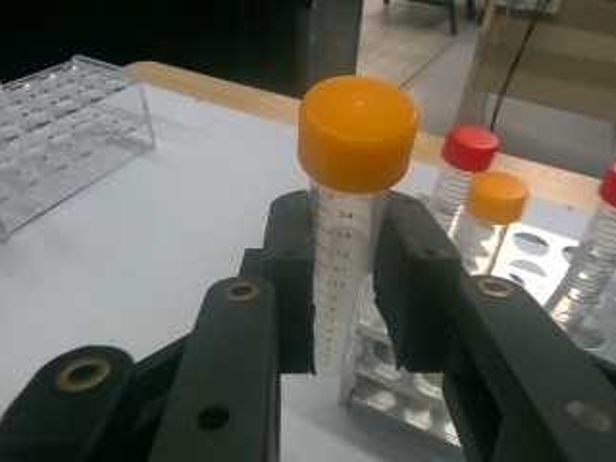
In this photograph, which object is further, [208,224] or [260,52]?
[260,52]

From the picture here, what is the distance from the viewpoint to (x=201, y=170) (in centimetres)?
38.0

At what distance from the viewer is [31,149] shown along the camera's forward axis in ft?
1.01

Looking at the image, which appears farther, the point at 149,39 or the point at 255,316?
the point at 149,39

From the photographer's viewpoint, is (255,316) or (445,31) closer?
(255,316)

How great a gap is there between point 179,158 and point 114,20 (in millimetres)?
904

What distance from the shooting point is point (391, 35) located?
295.1 cm

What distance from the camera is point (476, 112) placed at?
1505mm

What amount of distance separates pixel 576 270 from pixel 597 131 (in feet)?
7.09

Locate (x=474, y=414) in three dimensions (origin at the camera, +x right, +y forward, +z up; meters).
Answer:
(0.029, 0.072, -0.032)

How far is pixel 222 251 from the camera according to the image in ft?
0.99

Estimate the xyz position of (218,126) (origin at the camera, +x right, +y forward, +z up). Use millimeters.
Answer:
(-94, 443, 111)

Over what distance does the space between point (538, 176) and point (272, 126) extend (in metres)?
0.28

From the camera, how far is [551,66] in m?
1.26

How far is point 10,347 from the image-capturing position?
238mm

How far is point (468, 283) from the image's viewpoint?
7.5 cm

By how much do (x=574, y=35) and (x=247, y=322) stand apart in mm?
1483

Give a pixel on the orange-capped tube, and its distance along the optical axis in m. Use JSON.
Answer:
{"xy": [349, 222], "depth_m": 0.077}
